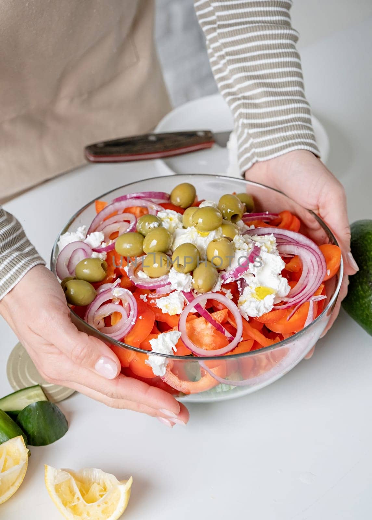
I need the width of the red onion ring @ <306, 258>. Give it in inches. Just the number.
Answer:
2
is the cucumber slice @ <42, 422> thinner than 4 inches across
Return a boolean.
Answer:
true
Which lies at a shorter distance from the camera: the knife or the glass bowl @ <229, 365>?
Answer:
glass bowl
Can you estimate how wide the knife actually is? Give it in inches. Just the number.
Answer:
1
